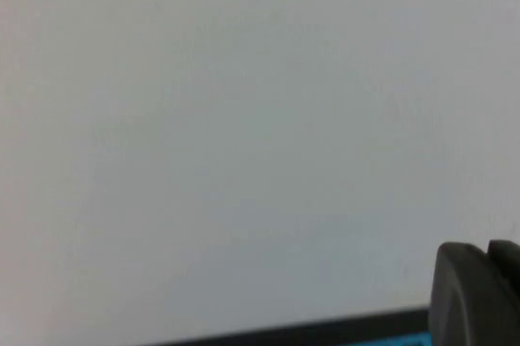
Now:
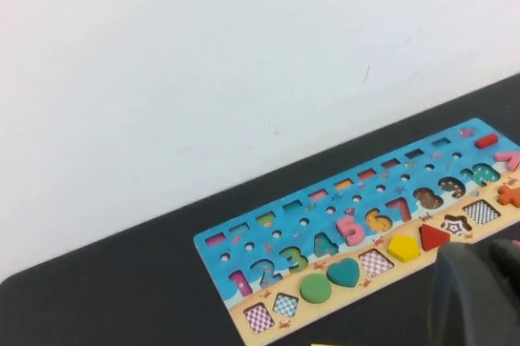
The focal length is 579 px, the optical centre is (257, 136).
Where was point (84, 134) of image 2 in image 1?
[221, 234]
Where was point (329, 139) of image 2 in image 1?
hidden
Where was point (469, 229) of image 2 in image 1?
out of view
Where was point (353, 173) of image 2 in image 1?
hidden
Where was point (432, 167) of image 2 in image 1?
out of view
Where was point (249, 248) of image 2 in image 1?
out of view
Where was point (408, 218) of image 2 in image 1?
out of view
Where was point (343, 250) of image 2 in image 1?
out of view
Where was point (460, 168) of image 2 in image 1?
out of view
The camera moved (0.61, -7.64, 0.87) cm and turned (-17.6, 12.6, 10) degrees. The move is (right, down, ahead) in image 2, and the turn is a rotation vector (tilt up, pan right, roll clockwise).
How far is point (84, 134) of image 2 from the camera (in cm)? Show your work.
In image 1: (221, 234)
Lens distortion: small
Without the rotation = (221, 234) rotated by (17.6, -12.6, -10) degrees = (92, 72)
Parallax in y = 72 - 134 = -62 px
Pixels from centre = 72 - 136 = -64 px
Depth = (focal length * move down - pixels from centre * move ahead) / parallax = (579 * (-7.64) - (-64) * 0.87) / (-62) = (-4423.56 - (-55.68)) / (-62) = -4367.88 / (-62) = 70.4 cm
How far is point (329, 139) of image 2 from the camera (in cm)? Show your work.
In image 1: hidden, so can't triangulate
Depth ≈ 86.9 cm
